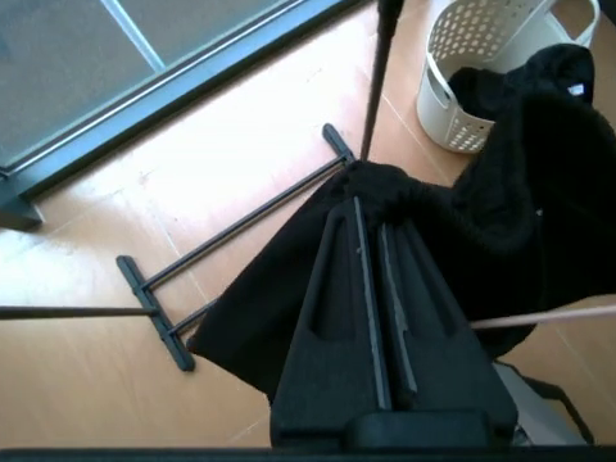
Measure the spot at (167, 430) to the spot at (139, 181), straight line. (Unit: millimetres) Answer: Approximately 769 mm.
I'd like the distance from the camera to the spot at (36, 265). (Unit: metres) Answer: Looks like 1.363 m.
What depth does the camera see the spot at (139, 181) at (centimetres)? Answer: Roughly 139.2 cm.
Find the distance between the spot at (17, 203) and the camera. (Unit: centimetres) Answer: It's 132.0 cm away.
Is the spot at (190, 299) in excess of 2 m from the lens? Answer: no
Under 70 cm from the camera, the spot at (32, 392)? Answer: no
